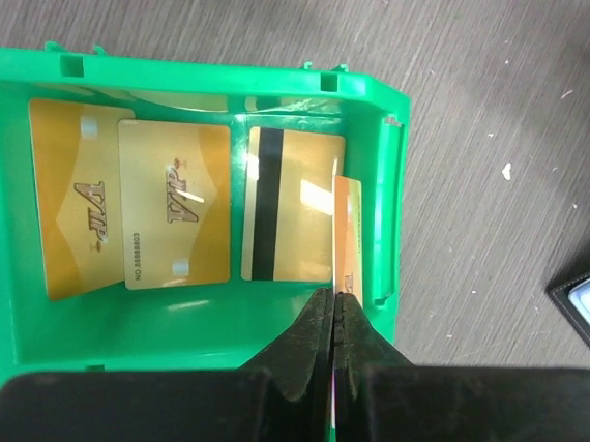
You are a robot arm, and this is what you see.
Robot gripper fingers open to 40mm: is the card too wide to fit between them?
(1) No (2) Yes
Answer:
2
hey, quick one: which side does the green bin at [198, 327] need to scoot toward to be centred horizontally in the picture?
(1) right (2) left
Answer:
1
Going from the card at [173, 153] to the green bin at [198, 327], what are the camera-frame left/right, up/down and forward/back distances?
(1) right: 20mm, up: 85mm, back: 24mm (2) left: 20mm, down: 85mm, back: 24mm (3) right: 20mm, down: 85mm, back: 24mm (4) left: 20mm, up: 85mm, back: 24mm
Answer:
3
